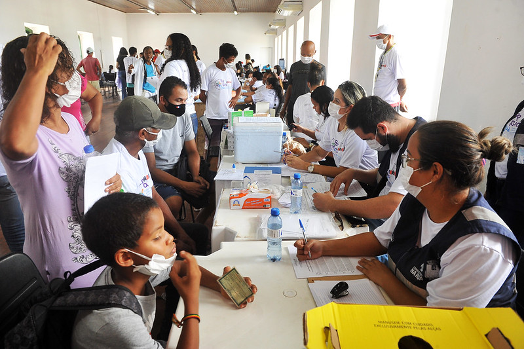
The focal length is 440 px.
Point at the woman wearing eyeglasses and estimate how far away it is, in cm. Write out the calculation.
Location: (438, 227)
Endpoints: (412, 304), (469, 129)
Size in the image = sqrt((469 - 412)**2 + (304 - 129)**2) = 184 px
Real size ~ 56.7 cm
Depth = focal length * real size / size in the image = 440 * 56.7 / 184 = 135.6 cm
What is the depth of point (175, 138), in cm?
286.7
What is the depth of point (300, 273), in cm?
155.2
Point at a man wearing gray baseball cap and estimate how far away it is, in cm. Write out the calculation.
Location: (135, 164)
Endpoints: (122, 101), (191, 253)
Size in the image = sqrt((191 - 122)**2 + (253 - 101)**2) = 167 px
Real size ~ 76.5 cm
Depth = focal length * real size / size in the image = 440 * 76.5 / 167 = 201.6 cm
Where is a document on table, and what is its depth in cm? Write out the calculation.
Location: (309, 222)
Endpoints: (259, 225), (337, 226)
Size in the image = sqrt((337 - 259)**2 + (226 - 225)**2) = 78 px
Real size ~ 33.6 cm
Depth = focal length * real size / size in the image = 440 * 33.6 / 78 = 189.5 cm
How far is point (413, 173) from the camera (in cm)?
143.7
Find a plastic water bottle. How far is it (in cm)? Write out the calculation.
Location: (274, 236)
Endpoints: (274, 261), (275, 207)
Size in the image = sqrt((275 - 274)**2 + (261 - 207)**2) = 54 px
Real size ~ 20.0 cm
Depth = focal length * real size / size in the image = 440 * 20.0 / 54 = 163.0 cm
